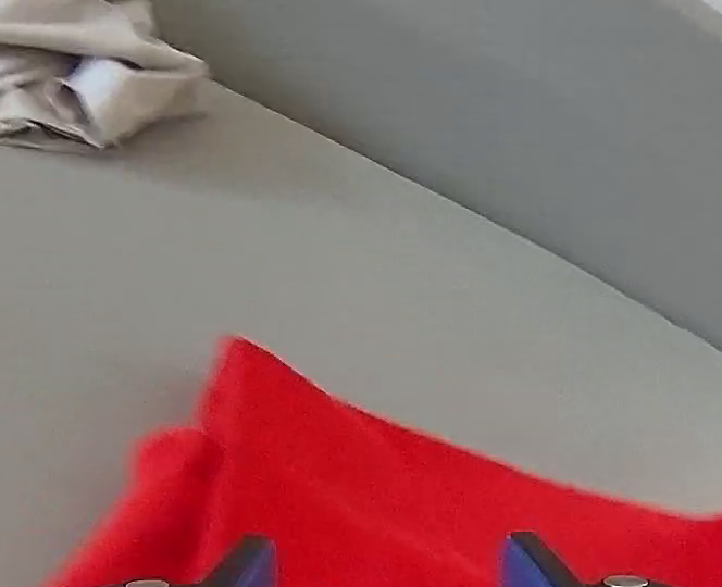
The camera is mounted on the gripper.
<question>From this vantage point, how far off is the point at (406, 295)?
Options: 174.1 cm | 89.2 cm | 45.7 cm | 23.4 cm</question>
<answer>45.7 cm</answer>
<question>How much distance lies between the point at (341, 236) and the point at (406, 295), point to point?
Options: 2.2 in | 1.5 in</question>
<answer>2.2 in</answer>
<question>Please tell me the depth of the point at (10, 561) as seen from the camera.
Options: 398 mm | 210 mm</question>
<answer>210 mm</answer>
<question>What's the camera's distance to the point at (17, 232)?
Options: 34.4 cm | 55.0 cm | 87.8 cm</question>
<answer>34.4 cm</answer>
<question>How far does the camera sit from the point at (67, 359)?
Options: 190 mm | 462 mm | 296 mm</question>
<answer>296 mm</answer>
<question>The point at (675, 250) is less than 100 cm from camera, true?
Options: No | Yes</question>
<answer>Yes</answer>
